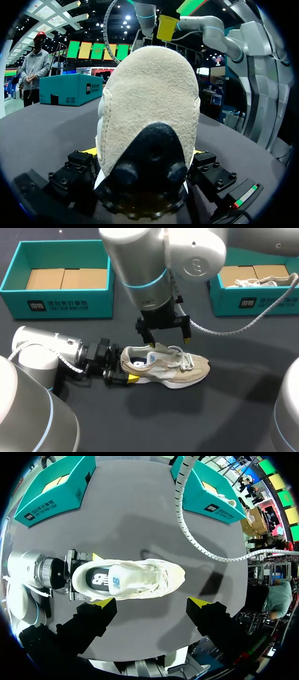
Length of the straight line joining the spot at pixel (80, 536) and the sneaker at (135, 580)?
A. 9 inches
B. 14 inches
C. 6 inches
A
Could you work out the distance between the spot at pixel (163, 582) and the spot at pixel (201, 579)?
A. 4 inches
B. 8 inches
B
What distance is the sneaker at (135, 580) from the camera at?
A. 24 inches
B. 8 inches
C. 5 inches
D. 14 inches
B
